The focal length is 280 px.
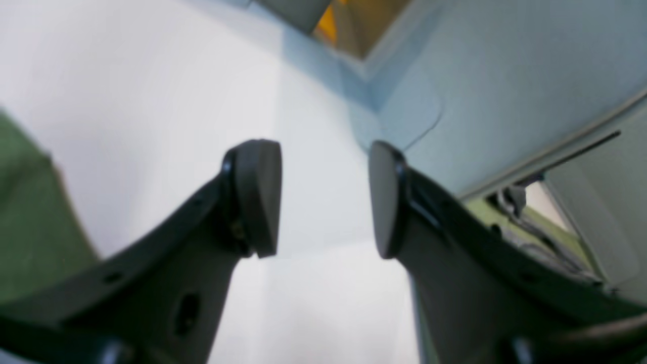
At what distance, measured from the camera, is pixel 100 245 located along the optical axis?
0.144m

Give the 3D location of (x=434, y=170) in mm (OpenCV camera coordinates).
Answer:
(132, -14, 333)

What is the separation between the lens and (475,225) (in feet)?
0.228

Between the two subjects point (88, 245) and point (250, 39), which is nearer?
point (88, 245)

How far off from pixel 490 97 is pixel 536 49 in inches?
2.27

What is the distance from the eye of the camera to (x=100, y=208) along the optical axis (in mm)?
154

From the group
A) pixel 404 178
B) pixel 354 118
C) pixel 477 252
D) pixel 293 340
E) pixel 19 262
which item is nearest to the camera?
pixel 477 252

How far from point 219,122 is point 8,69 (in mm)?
128

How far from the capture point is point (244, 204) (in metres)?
0.084

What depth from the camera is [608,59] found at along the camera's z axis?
0.221 m

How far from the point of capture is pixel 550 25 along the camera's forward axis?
0.268 metres

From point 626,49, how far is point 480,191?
0.510 ft

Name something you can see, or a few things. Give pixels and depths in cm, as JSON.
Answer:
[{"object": "t-shirt", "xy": [31, 227], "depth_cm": 13.1}]

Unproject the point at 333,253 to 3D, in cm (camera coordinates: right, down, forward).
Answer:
(0.8, 6.2, 24.2)

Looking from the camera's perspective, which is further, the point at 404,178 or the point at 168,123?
the point at 168,123

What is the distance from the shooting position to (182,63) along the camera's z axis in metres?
0.256

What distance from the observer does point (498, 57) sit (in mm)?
307

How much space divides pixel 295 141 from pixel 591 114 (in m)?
0.256
